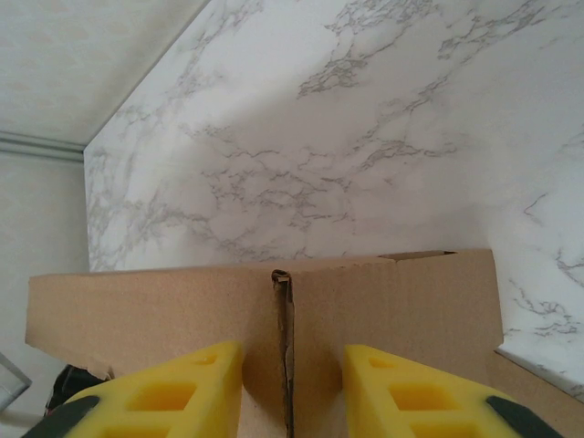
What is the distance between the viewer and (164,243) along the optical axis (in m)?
0.454

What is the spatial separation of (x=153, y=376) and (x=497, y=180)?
0.193 meters

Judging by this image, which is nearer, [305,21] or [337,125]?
[337,125]

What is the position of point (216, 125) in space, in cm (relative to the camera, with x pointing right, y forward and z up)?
(-8.0, 38.1, 10.3)

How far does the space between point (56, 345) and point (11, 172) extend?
1.993ft

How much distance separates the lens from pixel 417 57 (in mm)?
227

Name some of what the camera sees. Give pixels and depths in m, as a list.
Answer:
- paper box (284, 309): 0.089 m

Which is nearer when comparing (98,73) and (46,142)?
(98,73)

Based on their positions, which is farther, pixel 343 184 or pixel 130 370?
pixel 343 184

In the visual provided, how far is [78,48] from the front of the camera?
474 mm

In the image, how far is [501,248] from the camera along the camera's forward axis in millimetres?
192

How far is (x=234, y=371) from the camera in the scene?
0.080m

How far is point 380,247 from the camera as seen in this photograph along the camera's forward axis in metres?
0.243

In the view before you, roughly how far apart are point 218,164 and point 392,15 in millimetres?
214

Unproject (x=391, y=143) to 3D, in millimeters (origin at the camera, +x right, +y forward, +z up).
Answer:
(67, 238, 52)

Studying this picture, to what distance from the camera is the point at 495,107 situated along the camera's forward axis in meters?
0.195

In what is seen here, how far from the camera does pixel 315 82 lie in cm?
28.6

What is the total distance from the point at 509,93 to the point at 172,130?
0.372m
